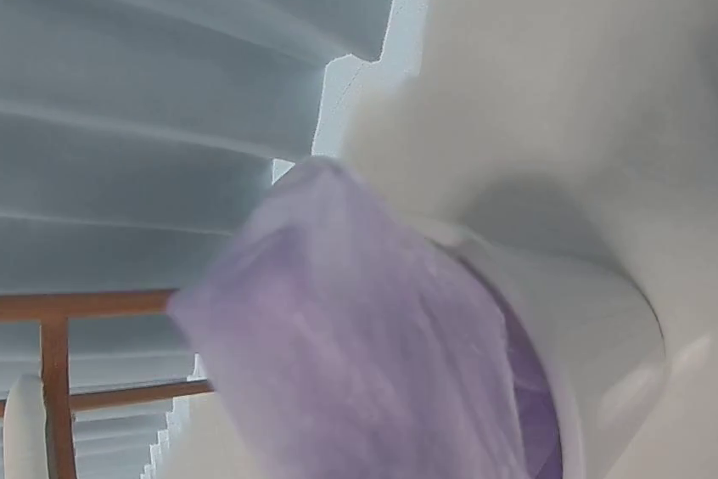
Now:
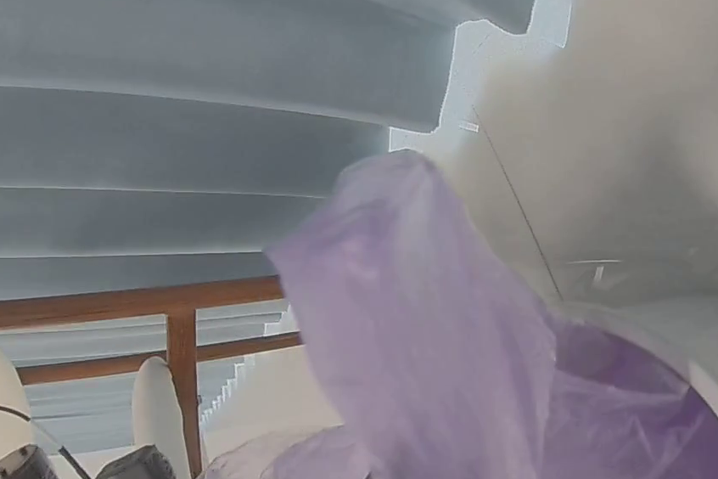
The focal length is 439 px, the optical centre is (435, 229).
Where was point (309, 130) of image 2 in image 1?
[196, 168]
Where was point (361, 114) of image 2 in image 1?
[243, 143]
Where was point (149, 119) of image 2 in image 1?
[46, 152]
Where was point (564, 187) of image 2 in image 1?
[425, 193]
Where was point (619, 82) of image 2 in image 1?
[463, 91]
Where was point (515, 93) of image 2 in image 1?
[380, 120]
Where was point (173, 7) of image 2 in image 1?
[69, 41]
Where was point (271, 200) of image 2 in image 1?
[165, 243]
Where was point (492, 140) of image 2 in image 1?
[364, 165]
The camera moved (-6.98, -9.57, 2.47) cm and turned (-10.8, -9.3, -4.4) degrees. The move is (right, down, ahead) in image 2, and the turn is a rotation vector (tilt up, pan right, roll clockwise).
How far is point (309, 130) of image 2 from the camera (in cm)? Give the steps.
Match in image 1: (196, 168)
Lens distortion: too large to triangulate
Depth by eye ~ 64.2 cm
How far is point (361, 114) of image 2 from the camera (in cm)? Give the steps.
Match in image 1: (243, 143)
Lens distortion: too large to triangulate
Depth by eye ~ 55.6 cm
